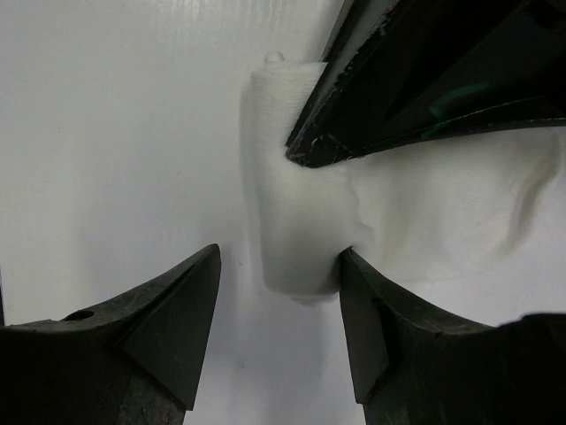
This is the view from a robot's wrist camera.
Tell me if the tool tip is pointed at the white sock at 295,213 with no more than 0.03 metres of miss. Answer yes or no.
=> Yes.
